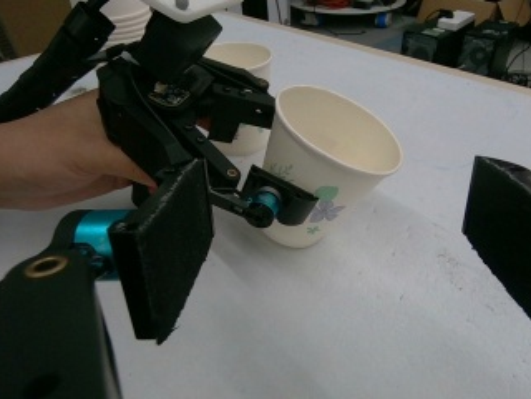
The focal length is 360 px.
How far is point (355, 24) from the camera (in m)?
2.997
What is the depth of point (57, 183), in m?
0.198
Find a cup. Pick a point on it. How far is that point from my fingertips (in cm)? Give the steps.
Where the fingertips would meet: pixel (338, 220), depth ≈ 11.2 cm
Cup: pixel (336, 145), depth ≈ 23.9 cm
Forward = object depth − fingertip depth = 23.9 − 11.2 = 12.7 cm
Right of the fingertips ≈ 0.8 cm
Down from the fingertips ≈ -4.2 cm
Total distance = √(forward² + right² + down²) = √(12.7² + 0.8² + (-4.2)²) = 13.4 cm
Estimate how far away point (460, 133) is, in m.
0.348
